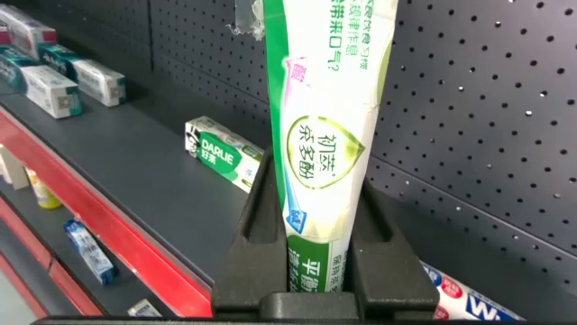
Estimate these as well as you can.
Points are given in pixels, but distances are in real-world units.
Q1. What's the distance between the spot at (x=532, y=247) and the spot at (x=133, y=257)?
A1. ~48.7 centimeters

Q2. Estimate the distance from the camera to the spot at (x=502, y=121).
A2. ~34.2 centimeters

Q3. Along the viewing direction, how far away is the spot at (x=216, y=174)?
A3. ~44.3 centimeters

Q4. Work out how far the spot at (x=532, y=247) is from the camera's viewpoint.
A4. ~37.6 centimeters

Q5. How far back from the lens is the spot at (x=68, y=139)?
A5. ~41.9 centimeters

